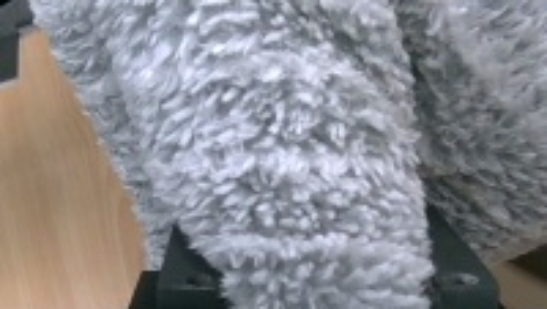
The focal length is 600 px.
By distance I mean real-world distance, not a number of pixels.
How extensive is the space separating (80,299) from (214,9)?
0.960 feet

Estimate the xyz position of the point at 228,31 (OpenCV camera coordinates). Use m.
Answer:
(-0.006, -0.016, 0.078)

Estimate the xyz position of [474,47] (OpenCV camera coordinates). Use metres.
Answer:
(0.028, -0.015, 0.084)

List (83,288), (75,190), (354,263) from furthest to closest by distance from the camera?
(75,190) > (83,288) > (354,263)

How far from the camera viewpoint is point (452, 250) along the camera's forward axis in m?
0.085

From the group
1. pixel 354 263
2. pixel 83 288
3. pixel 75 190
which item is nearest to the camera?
pixel 354 263

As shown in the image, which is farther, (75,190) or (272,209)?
(75,190)

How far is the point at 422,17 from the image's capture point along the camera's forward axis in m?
0.083

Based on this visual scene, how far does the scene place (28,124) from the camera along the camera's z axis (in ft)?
1.334

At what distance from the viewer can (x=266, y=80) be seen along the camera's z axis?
77 mm

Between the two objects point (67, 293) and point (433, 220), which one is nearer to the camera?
point (433, 220)

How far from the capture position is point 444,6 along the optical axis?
0.271 feet

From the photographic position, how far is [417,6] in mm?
82

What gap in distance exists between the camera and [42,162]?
0.388 metres

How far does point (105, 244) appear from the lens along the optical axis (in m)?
0.347

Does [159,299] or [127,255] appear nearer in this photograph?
[159,299]

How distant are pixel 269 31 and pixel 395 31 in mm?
17

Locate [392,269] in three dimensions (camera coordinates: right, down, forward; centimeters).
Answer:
(1.5, 1.5, 7.6)

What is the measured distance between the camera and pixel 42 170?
0.385 metres

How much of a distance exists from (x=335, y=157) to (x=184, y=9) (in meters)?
0.027
